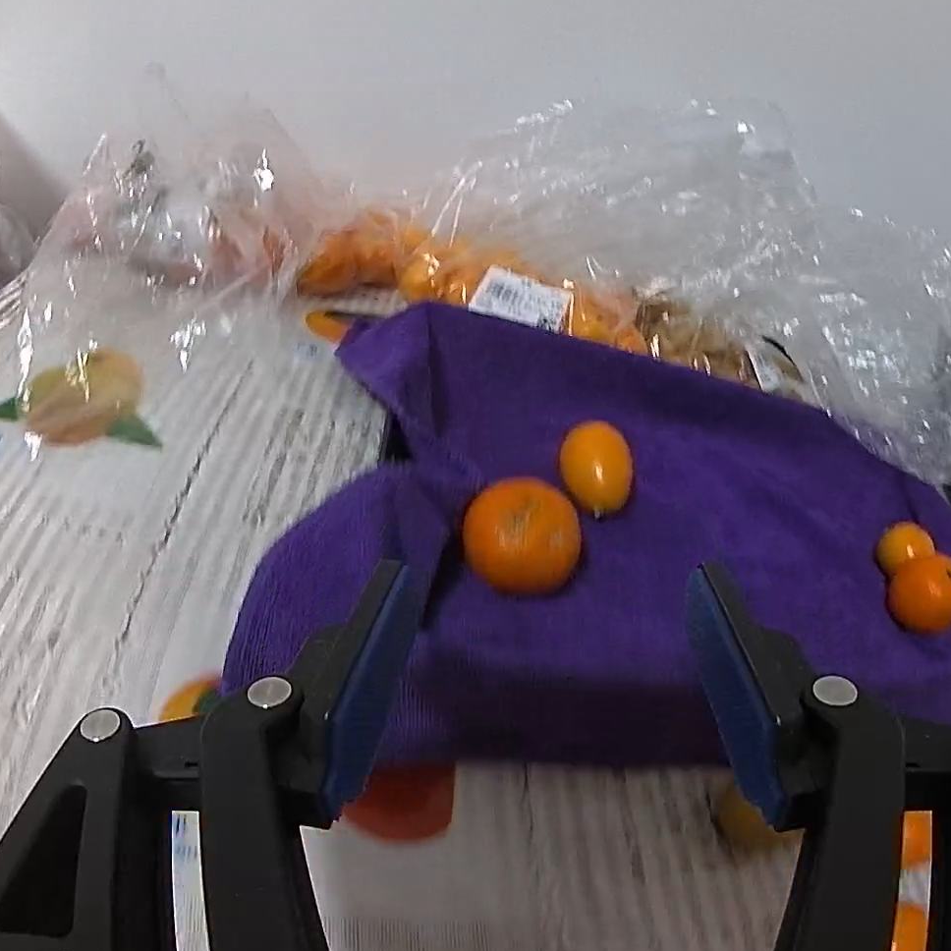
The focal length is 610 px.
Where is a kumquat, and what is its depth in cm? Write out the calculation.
Position in the image: (595, 468)
Opposite edges: (596, 421), (596, 517)
Size in the image = 517 - 421 = 96 px
Actual size: about 4.1 cm
Depth = focal length * actual size / size in the image = 610 * 4.1 / 96 = 26.1 cm
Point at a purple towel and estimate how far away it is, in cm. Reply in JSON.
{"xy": [688, 524], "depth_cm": 27.6}
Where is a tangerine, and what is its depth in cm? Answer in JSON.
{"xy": [521, 534], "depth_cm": 19.5}
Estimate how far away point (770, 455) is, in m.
0.36
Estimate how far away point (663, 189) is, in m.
0.42
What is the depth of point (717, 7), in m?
0.38
